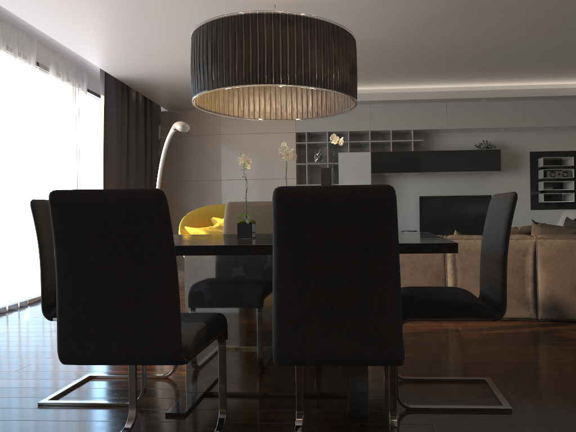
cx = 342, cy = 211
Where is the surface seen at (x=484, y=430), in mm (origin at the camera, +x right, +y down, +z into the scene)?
(568, 880, 1989)

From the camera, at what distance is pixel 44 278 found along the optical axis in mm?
2314

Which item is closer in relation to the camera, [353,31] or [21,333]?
[21,333]

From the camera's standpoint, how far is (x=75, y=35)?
14.5 ft

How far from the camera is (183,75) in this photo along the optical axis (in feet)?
19.0

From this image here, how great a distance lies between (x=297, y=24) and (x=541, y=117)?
611 cm

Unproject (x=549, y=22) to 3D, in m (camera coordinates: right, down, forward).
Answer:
(1.80, -1.63, 4.29)

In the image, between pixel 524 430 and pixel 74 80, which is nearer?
pixel 524 430

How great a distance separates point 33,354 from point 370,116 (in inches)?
213

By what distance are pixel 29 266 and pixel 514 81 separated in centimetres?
638

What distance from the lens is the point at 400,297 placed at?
152 centimetres

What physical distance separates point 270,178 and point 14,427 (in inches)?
222

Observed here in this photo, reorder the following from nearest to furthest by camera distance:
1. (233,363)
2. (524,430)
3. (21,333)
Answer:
(524,430) → (233,363) → (21,333)

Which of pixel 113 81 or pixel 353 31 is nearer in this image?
pixel 353 31

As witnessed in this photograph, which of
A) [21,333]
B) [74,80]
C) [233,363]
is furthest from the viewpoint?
[74,80]

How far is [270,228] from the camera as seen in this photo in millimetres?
3344

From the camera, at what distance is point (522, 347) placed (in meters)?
3.17

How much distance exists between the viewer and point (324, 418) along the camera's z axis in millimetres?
2119

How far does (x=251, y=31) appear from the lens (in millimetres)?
2043

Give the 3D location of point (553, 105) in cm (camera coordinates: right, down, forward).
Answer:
(310, -155, 728)

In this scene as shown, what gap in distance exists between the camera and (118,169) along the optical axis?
6.21 meters

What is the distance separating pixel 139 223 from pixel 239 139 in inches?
244

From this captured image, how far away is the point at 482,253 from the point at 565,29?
3001 millimetres
